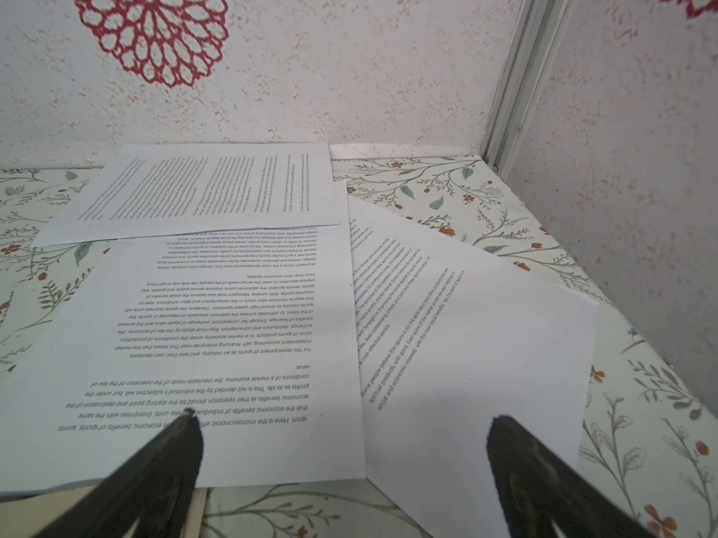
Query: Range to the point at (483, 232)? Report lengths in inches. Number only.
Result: 12.5
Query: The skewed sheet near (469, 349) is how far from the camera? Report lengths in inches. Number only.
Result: 8.7
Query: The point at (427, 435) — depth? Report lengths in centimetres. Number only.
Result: 17.9
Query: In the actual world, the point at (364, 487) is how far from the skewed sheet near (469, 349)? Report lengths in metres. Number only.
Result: 0.111
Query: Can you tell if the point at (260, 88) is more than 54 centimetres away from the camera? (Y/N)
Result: N
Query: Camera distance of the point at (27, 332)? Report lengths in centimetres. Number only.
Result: 21.0
